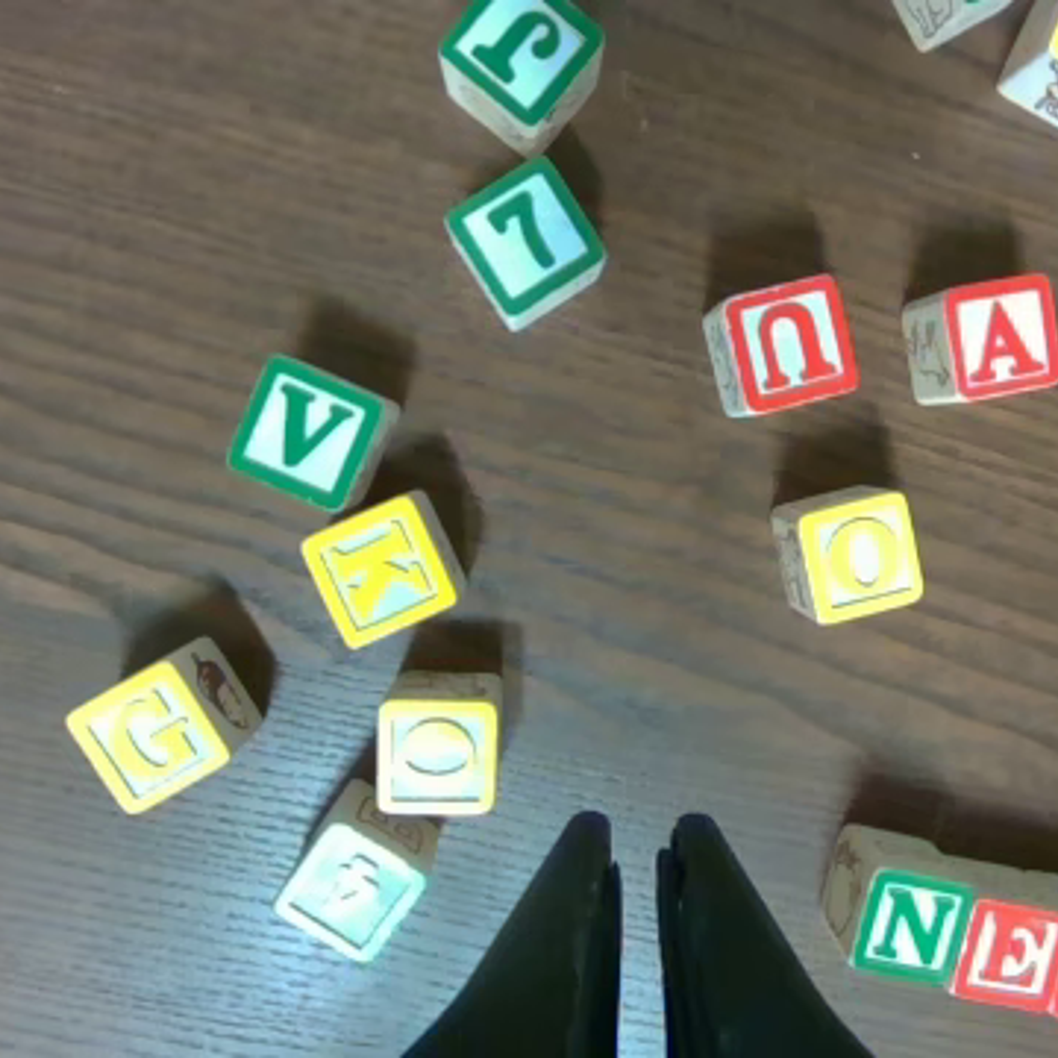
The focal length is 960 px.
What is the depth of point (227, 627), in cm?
26.4
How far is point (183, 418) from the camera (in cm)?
25.7
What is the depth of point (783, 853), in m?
0.29
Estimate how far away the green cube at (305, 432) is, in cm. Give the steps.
Real size ≈ 3.2 cm
Opposite edges: (250, 408), (373, 463)
Size in pixels = √((373 − 250)² + (463 − 408)²) = 135 px
Depth = focal length × real size ÷ size in pixels = 960 × 3.2 ÷ 135 = 22.8 cm
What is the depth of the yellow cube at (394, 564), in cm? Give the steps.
Real size ≈ 3.4 cm
Opposite edges: (321, 598), (447, 541)
Size in pixels = √((447 − 321)² + (598 − 541)²) = 138 px
Depth = focal length × real size ÷ size in pixels = 960 × 3.4 ÷ 138 = 23.7 cm
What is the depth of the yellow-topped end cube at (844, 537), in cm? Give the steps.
Real size ≈ 3.2 cm
Opposite edges: (835, 495), (862, 615)
Size in pixels = √((862 − 835)² + (615 − 495)²) = 123 px
Depth = focal length × real size ÷ size in pixels = 960 × 3.2 ÷ 123 = 25.0 cm
